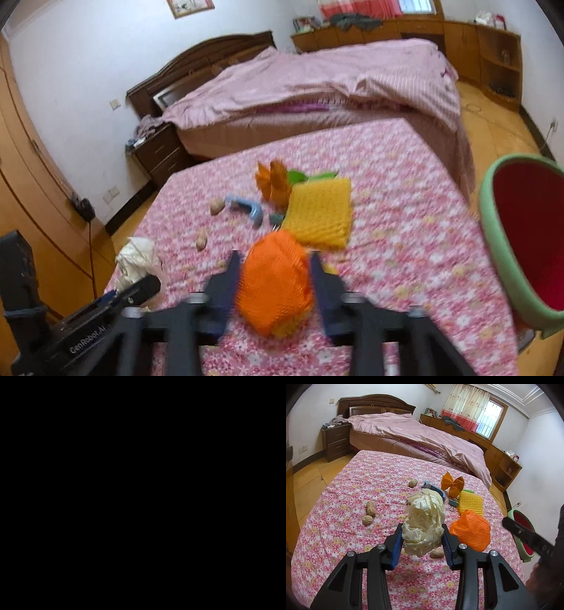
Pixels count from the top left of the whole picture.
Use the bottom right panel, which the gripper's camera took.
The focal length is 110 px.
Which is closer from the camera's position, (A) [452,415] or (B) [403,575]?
(B) [403,575]

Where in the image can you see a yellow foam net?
(471, 504)

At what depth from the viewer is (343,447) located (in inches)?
43.77

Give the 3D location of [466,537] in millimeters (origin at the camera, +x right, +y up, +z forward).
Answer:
(75, -68, 169)

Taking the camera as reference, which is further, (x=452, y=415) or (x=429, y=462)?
(x=452, y=415)

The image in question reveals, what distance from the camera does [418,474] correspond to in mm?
330

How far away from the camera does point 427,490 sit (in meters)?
0.12

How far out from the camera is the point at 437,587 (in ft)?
0.41

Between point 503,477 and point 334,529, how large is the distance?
3.01m

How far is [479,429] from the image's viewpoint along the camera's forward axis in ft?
8.36

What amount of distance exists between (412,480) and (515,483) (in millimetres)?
2426

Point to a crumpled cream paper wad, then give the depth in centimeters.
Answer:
(425,523), 9.7 centimeters

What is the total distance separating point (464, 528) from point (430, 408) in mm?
4012

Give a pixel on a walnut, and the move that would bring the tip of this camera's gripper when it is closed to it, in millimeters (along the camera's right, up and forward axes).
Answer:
[367, 520], offset (-97, -1, 36)

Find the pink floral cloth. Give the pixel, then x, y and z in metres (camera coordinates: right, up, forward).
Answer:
(347, 540), at (-0.127, -0.069, 0.133)

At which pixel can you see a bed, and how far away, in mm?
(416, 436), 899 mm

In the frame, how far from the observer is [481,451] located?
165.0 cm

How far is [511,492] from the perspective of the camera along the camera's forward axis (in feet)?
5.51

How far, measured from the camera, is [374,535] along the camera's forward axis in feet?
0.52

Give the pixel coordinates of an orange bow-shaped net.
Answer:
(452, 485)

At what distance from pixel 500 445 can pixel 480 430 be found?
31.11 inches

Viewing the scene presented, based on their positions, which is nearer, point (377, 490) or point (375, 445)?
point (377, 490)

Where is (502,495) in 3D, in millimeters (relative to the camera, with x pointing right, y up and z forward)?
(1807, 76, 1958)
